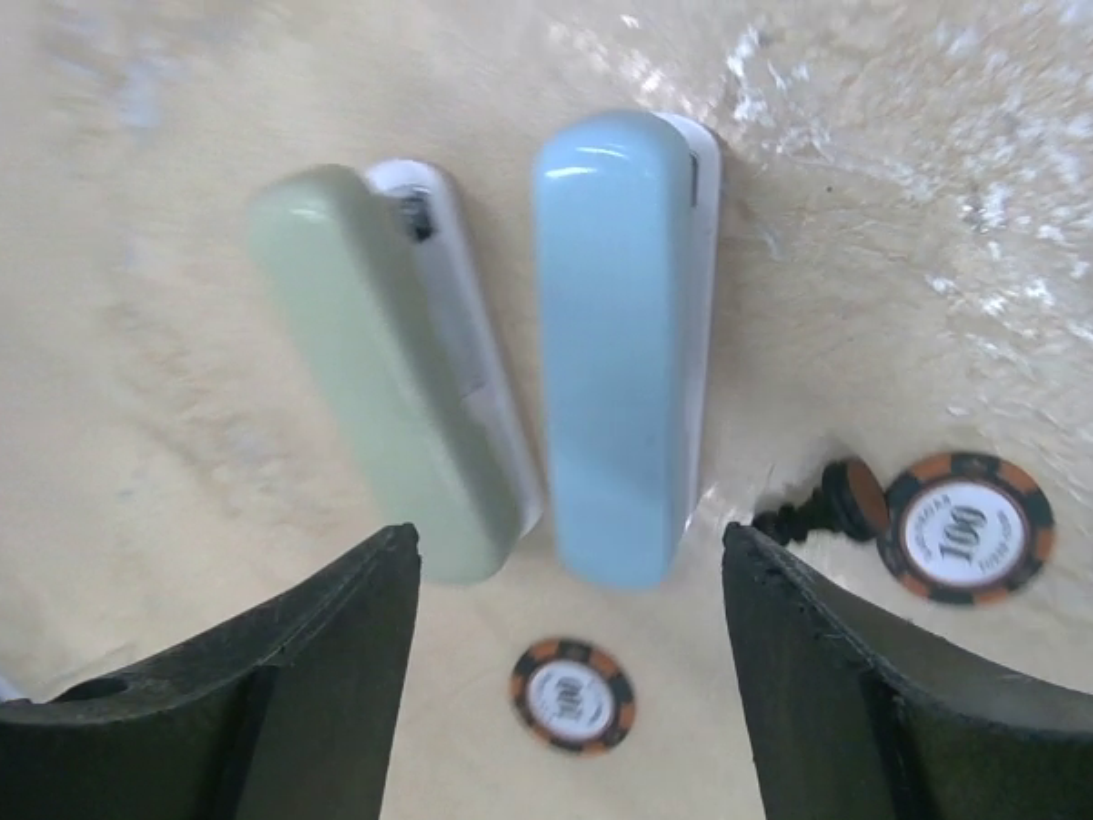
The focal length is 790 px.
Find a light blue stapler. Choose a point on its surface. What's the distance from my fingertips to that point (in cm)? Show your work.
Where the fingertips would meet: pixel (562, 587), depth ≈ 14.8 cm
Light blue stapler: pixel (624, 177), depth ≈ 14.0 cm
Forward = object depth − fingertip depth = 14.0 − 14.8 = -0.8 cm
Right of the fingertips ≈ 1.1 cm
Down from the fingertips ≈ -7.4 cm
Distance = √(forward² + right² + down²) = √((-0.8)² + 1.1² + (-7.4)²) = 7.5 cm
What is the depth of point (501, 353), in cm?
21.7
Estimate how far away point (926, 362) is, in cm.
18.3
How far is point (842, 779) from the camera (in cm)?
8.4
